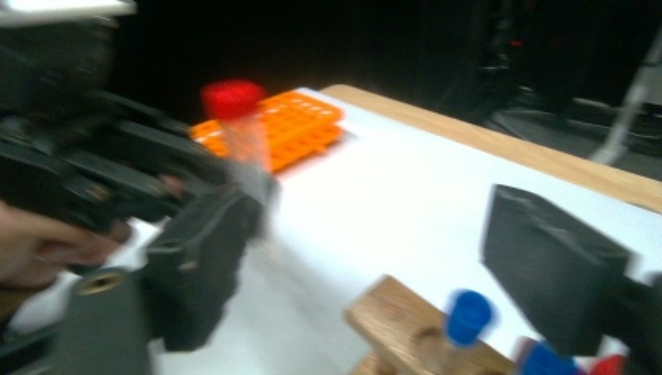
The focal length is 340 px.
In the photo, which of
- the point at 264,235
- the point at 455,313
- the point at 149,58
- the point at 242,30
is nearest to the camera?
the point at 455,313

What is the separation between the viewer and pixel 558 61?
1558mm

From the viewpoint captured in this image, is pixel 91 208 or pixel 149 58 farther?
pixel 149 58

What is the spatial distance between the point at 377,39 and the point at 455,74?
40.0 cm

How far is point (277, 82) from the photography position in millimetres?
1396

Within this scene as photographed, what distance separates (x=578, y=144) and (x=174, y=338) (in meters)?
1.942

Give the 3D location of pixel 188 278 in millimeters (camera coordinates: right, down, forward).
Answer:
(-28, 18, 66)

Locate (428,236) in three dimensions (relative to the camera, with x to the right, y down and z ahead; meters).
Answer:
(0.094, 0.048, 0.326)

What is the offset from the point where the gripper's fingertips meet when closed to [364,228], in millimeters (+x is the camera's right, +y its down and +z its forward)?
(25, 35, 229)

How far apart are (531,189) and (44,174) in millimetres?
408

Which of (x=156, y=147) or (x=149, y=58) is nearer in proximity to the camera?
(x=156, y=147)

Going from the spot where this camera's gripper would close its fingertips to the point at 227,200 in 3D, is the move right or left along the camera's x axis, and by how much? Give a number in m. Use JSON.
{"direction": "left", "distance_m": 0.035}

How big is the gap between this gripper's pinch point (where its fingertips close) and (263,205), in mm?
52

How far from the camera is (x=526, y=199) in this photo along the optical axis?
0.257 ft

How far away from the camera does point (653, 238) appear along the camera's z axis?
30.1 cm

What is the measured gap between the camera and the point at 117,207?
140 mm

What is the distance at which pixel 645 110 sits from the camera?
1.683 meters

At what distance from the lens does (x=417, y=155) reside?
0.443m

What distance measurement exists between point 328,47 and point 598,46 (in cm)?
108.3

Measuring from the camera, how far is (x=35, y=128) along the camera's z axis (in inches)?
5.93

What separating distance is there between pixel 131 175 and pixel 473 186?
1.119 ft

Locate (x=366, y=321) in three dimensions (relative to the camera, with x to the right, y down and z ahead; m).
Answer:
(0.018, 0.066, 0.167)

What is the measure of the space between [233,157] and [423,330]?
119mm

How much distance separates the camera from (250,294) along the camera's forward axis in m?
0.289

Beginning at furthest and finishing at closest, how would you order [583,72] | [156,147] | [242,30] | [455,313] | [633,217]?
[583,72]
[242,30]
[633,217]
[156,147]
[455,313]

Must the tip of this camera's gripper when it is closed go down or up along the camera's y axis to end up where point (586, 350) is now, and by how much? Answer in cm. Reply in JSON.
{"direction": "down", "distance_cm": 2.4}

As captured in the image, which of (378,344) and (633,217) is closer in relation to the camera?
(378,344)
